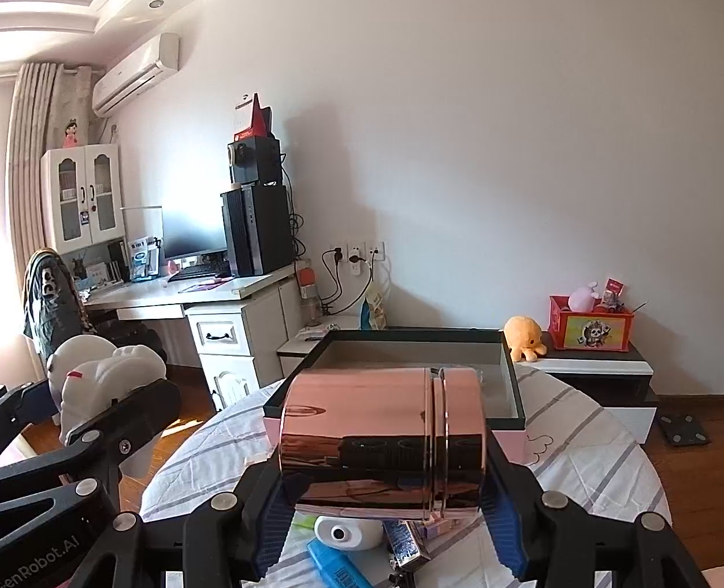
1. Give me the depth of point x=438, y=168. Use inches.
approx. 55.4 in
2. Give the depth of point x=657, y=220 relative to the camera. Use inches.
approx. 44.3 in
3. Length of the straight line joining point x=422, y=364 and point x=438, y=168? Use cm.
approx. 109.6 cm
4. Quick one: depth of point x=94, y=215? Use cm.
approx. 185.0 cm
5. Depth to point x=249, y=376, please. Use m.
approx. 1.283 m
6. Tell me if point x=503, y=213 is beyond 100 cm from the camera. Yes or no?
yes
